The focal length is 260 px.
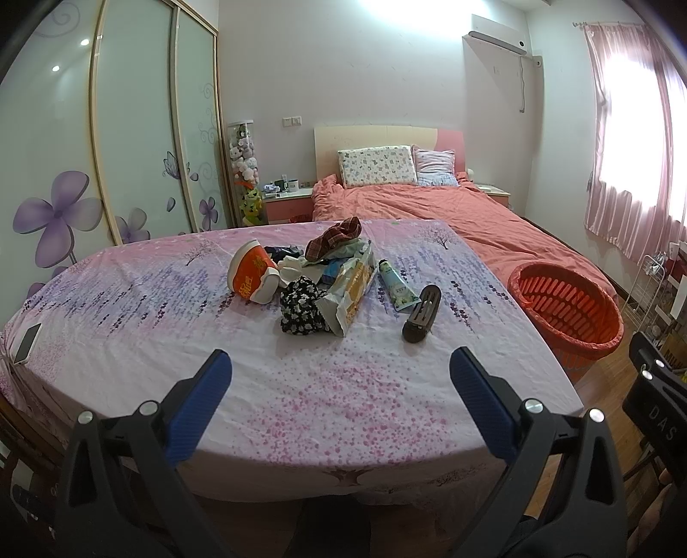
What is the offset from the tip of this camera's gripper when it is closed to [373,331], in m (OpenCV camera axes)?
(0.039, 0.028, 0.191)

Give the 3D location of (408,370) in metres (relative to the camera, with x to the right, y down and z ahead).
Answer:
(0.072, 0.096, 0.266)

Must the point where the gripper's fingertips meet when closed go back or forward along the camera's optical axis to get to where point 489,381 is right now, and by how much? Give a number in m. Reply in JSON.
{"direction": "back", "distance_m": 0.049}

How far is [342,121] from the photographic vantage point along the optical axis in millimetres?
2116

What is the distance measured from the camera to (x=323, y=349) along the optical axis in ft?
0.979

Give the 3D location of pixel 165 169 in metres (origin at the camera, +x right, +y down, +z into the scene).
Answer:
(-1.084, -0.684, 1.257)

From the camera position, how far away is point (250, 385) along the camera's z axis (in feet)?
0.830

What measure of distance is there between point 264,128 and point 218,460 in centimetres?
252.9

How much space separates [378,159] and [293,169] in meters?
0.804

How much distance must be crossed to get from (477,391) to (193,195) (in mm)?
1984

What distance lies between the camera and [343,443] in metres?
0.197

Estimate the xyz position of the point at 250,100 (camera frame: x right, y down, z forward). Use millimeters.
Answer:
(-845, -1659, 1912)

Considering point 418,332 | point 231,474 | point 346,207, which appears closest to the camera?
point 231,474

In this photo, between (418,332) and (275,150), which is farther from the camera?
(275,150)

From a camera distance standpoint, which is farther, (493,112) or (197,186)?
(493,112)

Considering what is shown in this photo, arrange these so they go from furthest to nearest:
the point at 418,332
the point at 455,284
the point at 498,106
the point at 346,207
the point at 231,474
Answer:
the point at 498,106 → the point at 346,207 → the point at 455,284 → the point at 418,332 → the point at 231,474

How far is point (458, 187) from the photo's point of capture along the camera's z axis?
6.870 feet

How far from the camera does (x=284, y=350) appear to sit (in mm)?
298

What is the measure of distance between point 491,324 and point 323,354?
8.94 inches

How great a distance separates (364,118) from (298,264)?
227.6 centimetres

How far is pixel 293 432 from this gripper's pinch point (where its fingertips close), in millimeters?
134

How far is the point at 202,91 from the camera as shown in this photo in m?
1.533

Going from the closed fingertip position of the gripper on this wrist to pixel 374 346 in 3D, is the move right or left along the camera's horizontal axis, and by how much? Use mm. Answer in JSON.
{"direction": "right", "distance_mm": 38}

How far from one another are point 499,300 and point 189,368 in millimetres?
444

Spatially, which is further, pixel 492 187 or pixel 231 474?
pixel 492 187

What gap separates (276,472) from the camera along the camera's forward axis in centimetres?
18.4

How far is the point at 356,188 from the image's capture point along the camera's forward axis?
6.607 feet
